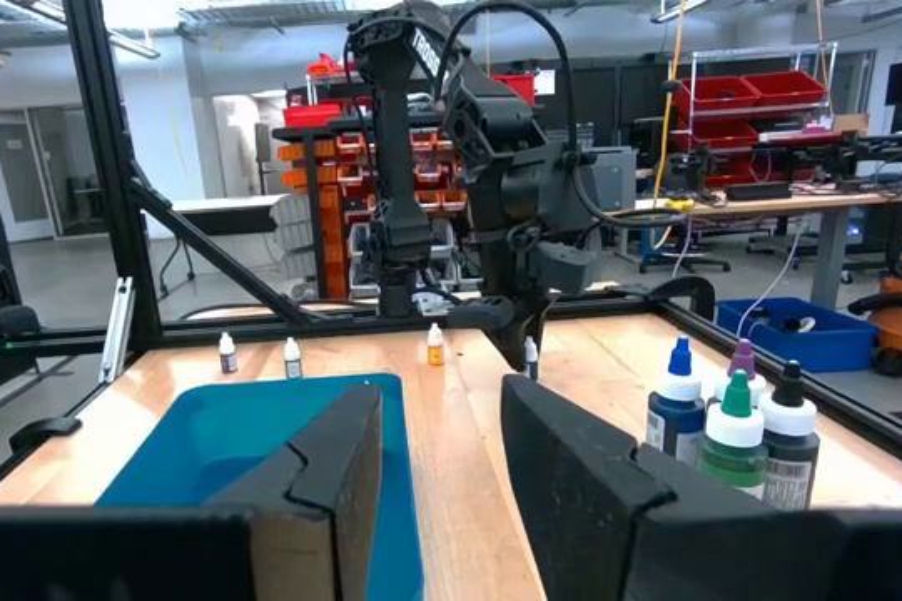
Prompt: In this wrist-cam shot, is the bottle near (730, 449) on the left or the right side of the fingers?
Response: right

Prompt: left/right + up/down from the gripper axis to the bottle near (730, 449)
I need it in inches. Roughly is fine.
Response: right: 7 and down: 5

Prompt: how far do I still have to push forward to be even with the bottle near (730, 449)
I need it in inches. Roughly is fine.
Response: 6

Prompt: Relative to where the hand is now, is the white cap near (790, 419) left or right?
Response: right

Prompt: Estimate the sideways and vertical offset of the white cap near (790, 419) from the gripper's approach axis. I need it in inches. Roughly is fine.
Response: right: 9 and down: 4

